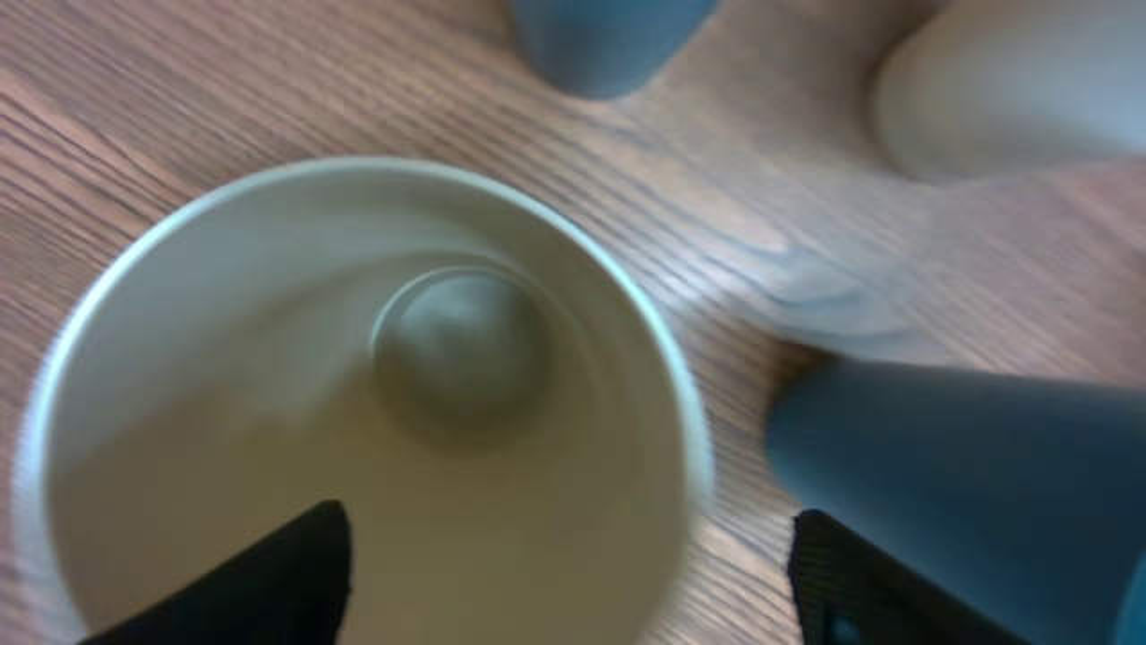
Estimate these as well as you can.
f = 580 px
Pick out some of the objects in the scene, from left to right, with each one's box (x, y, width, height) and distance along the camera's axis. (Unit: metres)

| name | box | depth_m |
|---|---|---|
| dark blue cup | [512, 0, 204, 99] | 0.191 |
| dark blue cup | [766, 360, 380, 285] | 0.117 |

